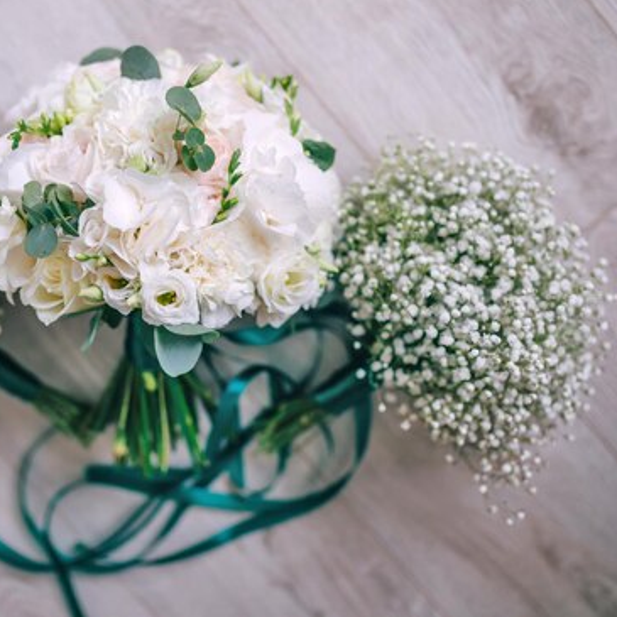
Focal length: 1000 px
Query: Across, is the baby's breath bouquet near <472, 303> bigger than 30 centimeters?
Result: no
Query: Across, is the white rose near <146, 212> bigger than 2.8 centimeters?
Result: yes
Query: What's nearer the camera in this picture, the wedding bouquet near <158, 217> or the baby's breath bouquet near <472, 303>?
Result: the wedding bouquet
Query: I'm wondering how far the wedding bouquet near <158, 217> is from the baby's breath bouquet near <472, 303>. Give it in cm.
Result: approximately 25.4 centimeters
